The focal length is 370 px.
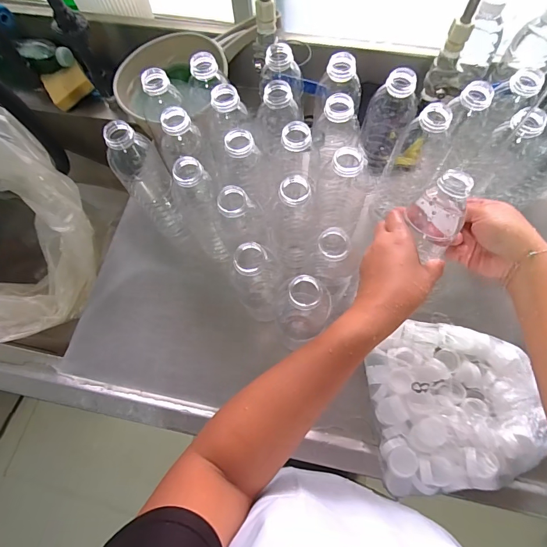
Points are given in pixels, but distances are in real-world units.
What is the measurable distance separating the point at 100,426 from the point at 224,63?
1.583 meters

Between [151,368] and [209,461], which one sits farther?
[151,368]

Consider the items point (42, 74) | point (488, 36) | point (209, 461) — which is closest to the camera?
point (209, 461)

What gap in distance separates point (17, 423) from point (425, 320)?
148.1cm

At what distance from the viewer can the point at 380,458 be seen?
17.90 inches

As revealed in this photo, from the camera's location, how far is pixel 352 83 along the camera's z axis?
0.453m

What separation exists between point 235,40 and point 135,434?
5.528 ft

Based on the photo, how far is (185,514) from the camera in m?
0.254

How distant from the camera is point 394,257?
14.24 inches

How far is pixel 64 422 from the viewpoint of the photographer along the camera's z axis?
147.1 cm

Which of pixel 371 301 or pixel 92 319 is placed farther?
pixel 92 319

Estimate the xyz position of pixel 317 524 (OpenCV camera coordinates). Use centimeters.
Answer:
(3.3, 19.0, 27.6)

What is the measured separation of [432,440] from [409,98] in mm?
400

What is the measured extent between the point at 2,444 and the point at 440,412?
1521mm

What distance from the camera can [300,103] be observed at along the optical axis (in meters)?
0.505

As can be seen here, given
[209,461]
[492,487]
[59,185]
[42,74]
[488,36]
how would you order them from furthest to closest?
[42,74] > [59,185] > [488,36] > [492,487] > [209,461]

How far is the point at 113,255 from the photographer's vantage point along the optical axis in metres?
0.578

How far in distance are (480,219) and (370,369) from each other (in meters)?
0.229

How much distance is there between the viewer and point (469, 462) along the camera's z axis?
16.33 inches

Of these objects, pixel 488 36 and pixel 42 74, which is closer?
pixel 488 36

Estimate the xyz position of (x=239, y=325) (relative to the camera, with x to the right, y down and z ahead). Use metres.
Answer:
(-0.049, 0.076, 0.531)

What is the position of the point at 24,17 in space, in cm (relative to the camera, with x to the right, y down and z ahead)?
(-44.4, -45.7, 65.2)

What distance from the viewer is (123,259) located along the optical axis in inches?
22.78
